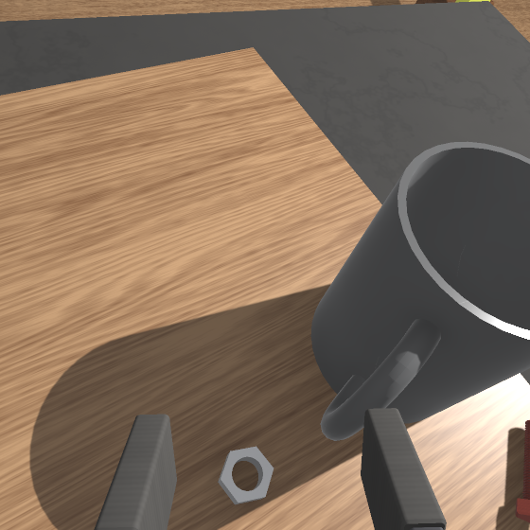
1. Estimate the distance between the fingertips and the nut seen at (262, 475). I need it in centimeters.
7.8 cm.
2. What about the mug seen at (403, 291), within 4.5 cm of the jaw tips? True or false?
False.
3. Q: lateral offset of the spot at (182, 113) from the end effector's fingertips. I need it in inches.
2.1 in left.
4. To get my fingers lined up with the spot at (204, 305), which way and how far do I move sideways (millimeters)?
30 mm left.
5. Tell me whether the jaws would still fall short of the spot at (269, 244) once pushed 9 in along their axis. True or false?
False.
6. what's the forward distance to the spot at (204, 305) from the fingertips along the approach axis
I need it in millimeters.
115 mm.
